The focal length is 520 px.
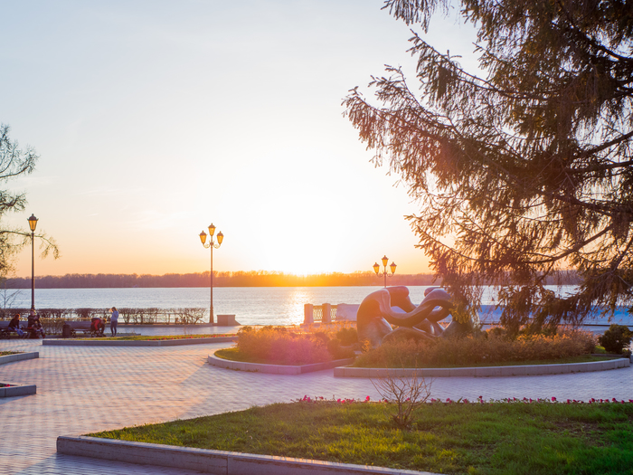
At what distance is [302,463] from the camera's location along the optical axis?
219 inches

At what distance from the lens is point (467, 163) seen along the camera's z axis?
690 centimetres

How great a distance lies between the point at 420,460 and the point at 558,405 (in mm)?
3494

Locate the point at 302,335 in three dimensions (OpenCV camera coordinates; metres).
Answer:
(-0.45, 3.13, 16.69)

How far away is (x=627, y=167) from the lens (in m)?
6.58

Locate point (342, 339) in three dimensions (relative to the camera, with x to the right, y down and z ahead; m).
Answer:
(0.92, 3.63, 18.47)

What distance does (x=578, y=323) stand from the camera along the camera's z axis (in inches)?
279

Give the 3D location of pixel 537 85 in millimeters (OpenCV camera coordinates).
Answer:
(2977, -2046, 7004)

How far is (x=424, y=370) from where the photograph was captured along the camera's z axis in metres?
12.4

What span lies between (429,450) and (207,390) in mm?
6313

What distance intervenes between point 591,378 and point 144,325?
97.6ft

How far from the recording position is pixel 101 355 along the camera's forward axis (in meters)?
18.2

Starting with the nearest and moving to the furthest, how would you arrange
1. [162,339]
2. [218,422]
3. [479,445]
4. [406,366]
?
[479,445] < [218,422] < [406,366] < [162,339]

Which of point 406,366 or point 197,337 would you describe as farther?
point 197,337

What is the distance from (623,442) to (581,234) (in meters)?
2.52

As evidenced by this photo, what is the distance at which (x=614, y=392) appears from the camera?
1027 centimetres

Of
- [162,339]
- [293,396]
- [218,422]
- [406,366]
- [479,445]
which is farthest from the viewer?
[162,339]

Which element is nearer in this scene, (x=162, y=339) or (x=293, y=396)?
(x=293, y=396)

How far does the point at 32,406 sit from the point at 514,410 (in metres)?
8.35

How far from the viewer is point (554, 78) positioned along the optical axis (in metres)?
6.87

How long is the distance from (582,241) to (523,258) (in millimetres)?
758

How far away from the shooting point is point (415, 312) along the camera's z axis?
16469 millimetres
